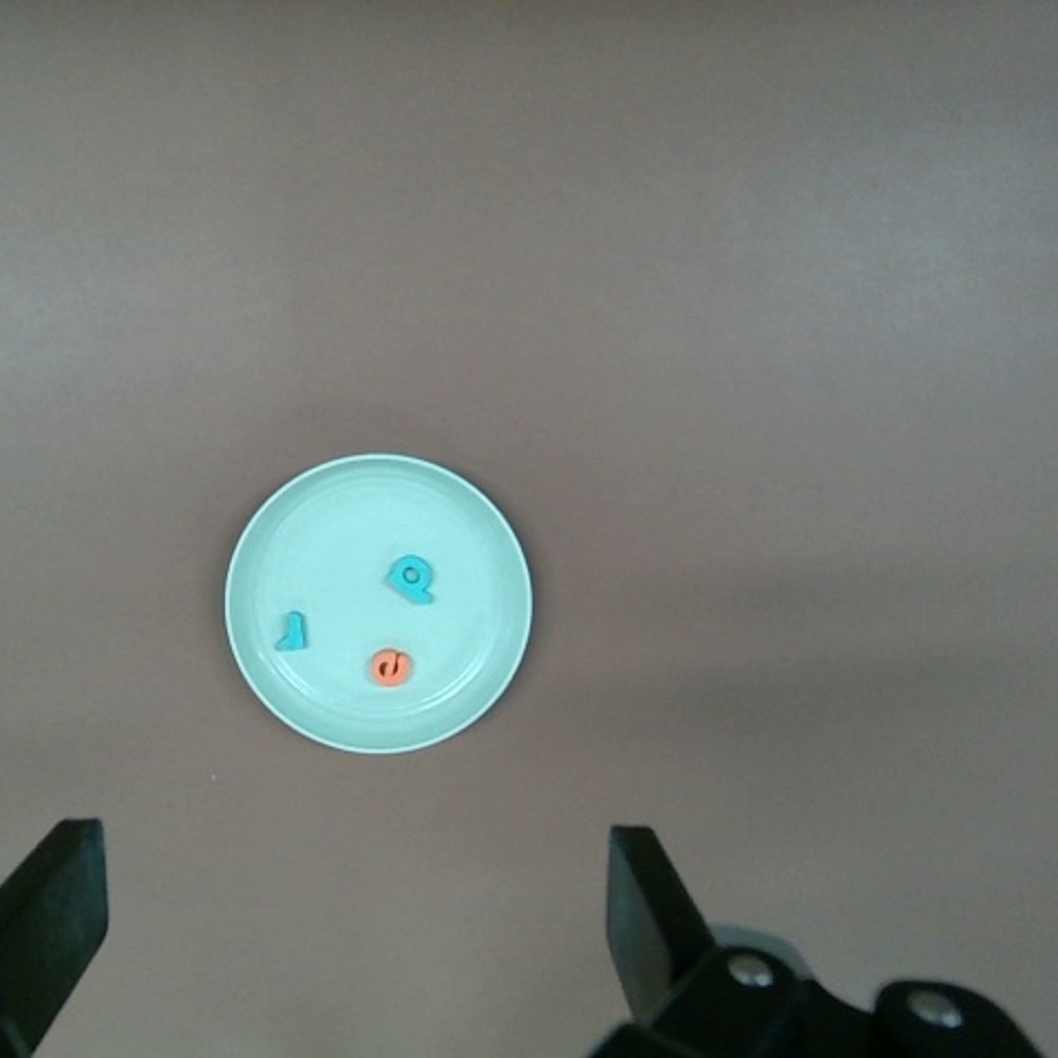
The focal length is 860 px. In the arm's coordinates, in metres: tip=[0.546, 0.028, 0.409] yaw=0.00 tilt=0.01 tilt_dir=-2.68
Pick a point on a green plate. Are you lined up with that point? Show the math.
Green plate: pixel (350, 522)
Going straight down, the gripper lands at: (403, 550)
Offset right in the picture ≈ -0.034 m
Offset up in the picture ≈ 0.020 m
Picture right, in the arm's axes = (cos(yaw), sin(yaw)) = (cos(0.00), sin(0.00)) = (1.000, 0.000)
Picture up, in the arm's axes = (-sin(yaw), cos(yaw)) = (0.000, 1.000)
Move = offset right × picture right + offset up × picture up = -0.034 × (1.000, 0.000) + 0.020 × (0.000, 1.000) = (-0.034, 0.020) m
New position = tip + move = (0.546, 0.028) + (-0.034, 0.020) = (0.512, 0.048) m
Distance to move = √((-0.034)² + 0.020²) = 0.039 m
Lined up (within 0.02 m)? 0.039 ≥ 0.02, so no
